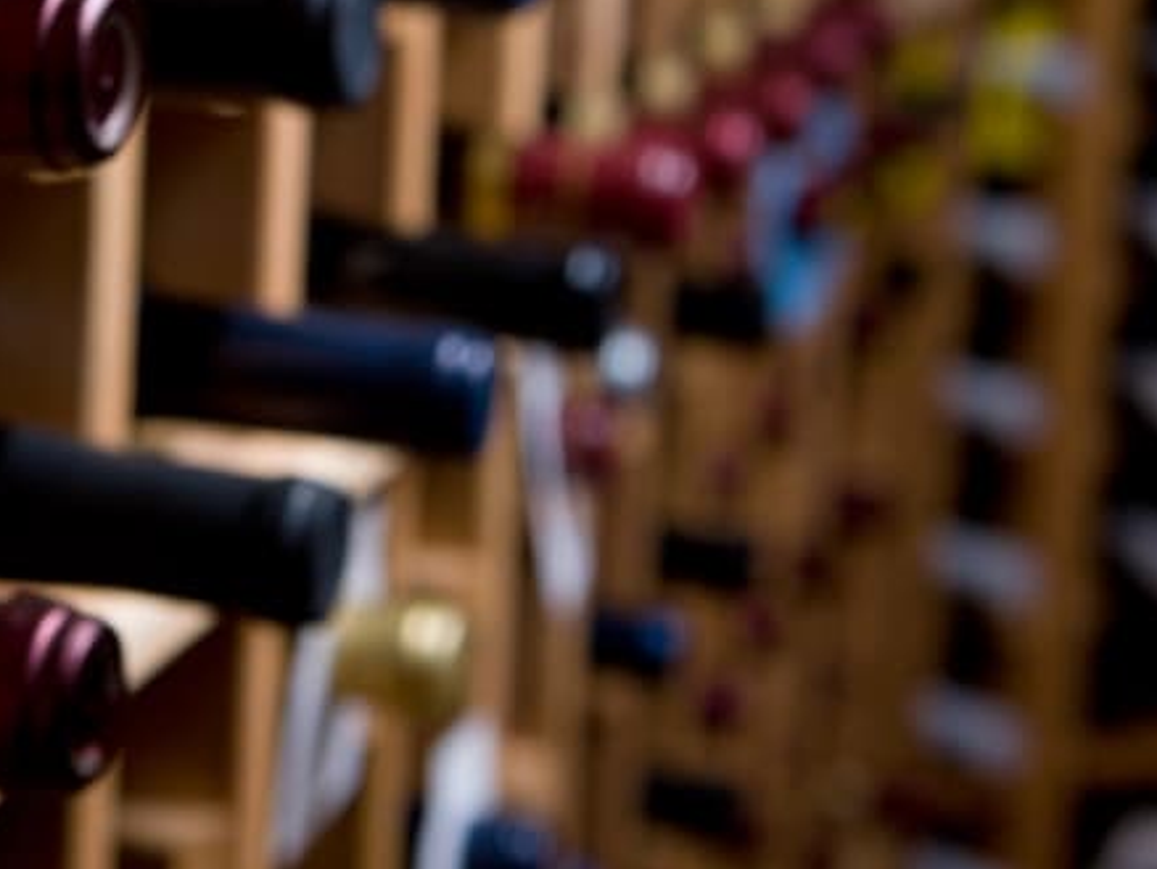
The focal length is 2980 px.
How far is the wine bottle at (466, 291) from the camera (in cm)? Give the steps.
Opposite edges: (308, 267), (621, 301)
Actual span ≈ 8.8 cm
Span in the image = √((621 - 308)² + (301 - 267)²) = 315 px
Depth = focal length × actual span / span in the image = 2980 × 8.8 / 315 = 83.3 cm
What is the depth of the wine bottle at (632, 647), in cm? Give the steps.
Opposite edges: (589, 643), (687, 643)
Actual span ≈ 3.7 cm
Span in the image = 687 - 589 = 98 px
Depth = focal length × actual span / span in the image = 2980 × 3.7 / 98 = 112.5 cm
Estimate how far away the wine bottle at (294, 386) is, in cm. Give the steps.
Opposite edges: (139, 348), (494, 398)
Actual span ≈ 8.7 cm
Span in the image = √((494 - 139)² + (398 - 348)²) = 359 px
Depth = focal length × actual span / span in the image = 2980 × 8.7 / 359 = 72.2 cm
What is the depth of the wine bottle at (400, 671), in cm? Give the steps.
Opposite edges: (332, 663), (469, 663)
Actual span ≈ 3.7 cm
Span in the image = 469 - 332 = 137 px
Depth = focal length × actual span / span in the image = 2980 × 3.7 / 137 = 80.5 cm
